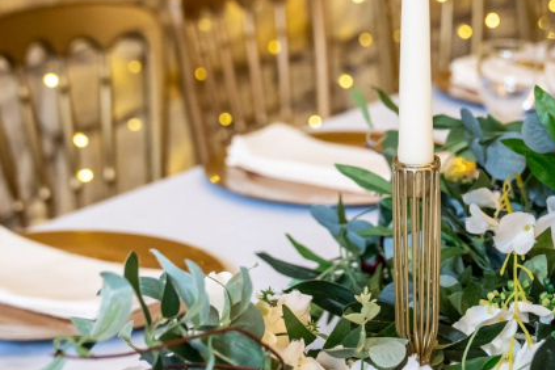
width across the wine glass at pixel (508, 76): 0.3 ft
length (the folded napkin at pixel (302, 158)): 0.9 ft
